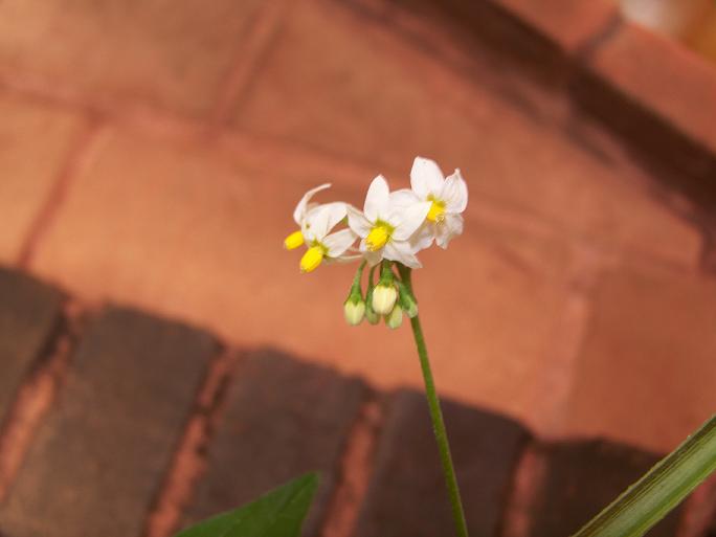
Compute the depth of the white flower at (439, 200) in camera coordinates.
14.3 cm
From the camera, how far is the flowering plant at (390, 251)?
13.9 cm
distance camera the unopened bud on stalk at (384, 291)
14.0 cm
Let me know the depth of the white petal at (377, 199).
14.1 cm
I'd like the distance from the camera to the point at (197, 414).
21.2 cm
What distance separates the point at (337, 407) from the camera?
21.3 cm
dist the flowering plant at (390, 251) to the white petal at (377, 199)?
0.6 cm
